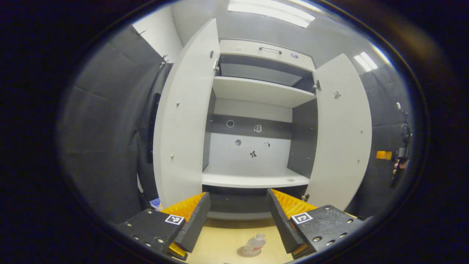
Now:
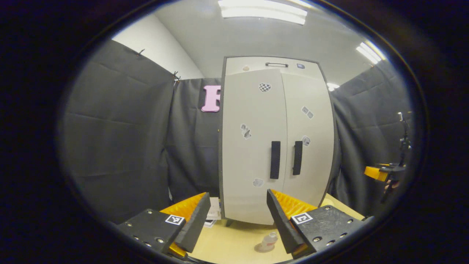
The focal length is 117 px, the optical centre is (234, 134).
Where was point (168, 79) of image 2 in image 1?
[156, 61]
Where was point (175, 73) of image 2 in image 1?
[164, 56]
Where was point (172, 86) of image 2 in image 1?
[157, 68]
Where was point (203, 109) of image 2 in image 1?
hidden
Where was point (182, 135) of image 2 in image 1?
hidden
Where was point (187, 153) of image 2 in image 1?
hidden
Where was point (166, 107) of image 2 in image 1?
[147, 87]
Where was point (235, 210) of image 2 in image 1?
hidden
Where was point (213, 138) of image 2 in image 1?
hidden
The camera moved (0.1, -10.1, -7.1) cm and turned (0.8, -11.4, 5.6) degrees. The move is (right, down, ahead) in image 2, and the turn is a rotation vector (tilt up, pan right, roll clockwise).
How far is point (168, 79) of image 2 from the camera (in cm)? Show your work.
Match in image 1: (156, 61)
Lens distortion: too large to triangulate
Depth by eye ≈ 103.1 cm
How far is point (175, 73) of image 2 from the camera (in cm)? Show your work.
Match in image 1: (164, 56)
Lens distortion: too large to triangulate
Depth by eye ≈ 114.2 cm
